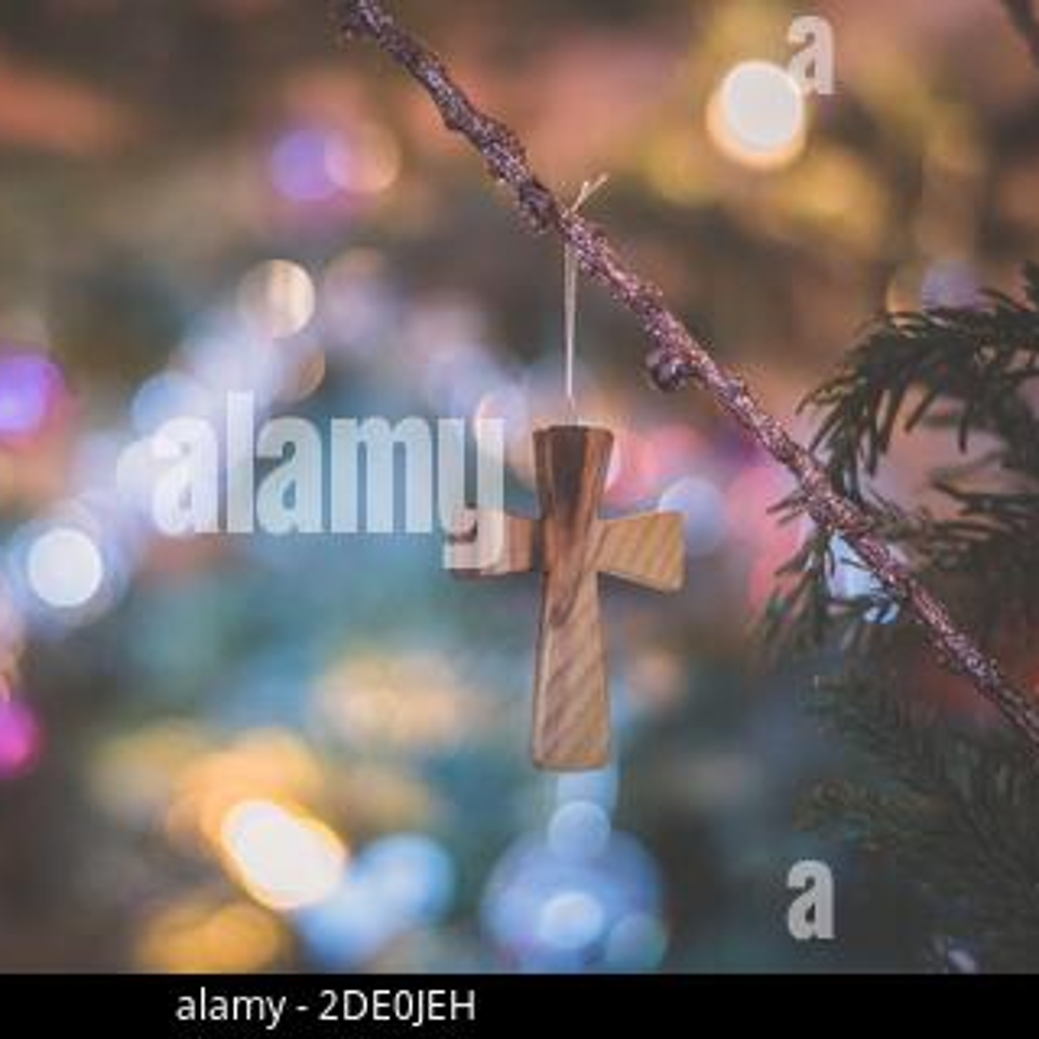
Can you tell how far the hanging thread located at x=569, y=326 is from the camera?
=> 0.439 metres.
